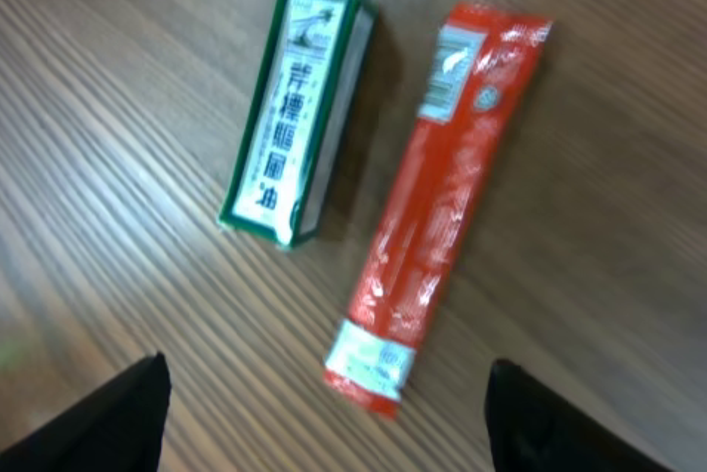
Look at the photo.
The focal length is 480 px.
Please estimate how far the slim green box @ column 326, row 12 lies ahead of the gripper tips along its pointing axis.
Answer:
10.2 cm.
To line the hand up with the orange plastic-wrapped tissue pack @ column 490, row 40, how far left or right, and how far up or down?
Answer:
5.5 cm to the right / 5.4 cm up.
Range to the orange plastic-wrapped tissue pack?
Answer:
16.1 cm.
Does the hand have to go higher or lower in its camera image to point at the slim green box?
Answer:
Up.
